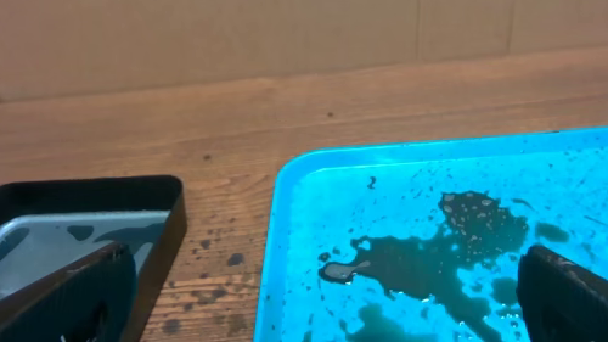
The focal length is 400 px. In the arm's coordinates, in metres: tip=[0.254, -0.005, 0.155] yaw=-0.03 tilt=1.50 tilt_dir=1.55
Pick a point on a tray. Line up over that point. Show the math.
Tray: at (597, 191)
Spot straight below the gripper: below the image
Gap right in the image ≈ 0.222 m
Gap up in the image ≈ 0.196 m
Image right, in the arm's axes = (cos(yaw), sin(yaw)) = (cos(-0.03), sin(-0.03)) = (1.000, -0.030)
Image up, in the arm's axes = (-sin(yaw), cos(yaw)) = (0.030, 1.000)
Move = gap right × image right + gap up × image up = 0.222 × (1.000, -0.030) + 0.196 × (0.030, 1.000) = (0.228, 0.189) m
New position = tip + move = (0.254, -0.005) + (0.228, 0.189) = (0.482, 0.184) m
Distance to move = √(0.228² + 0.189²) = 0.296 m
Lined up before the move (within 0.02 m)? 0.296 ≥ 0.02, so no
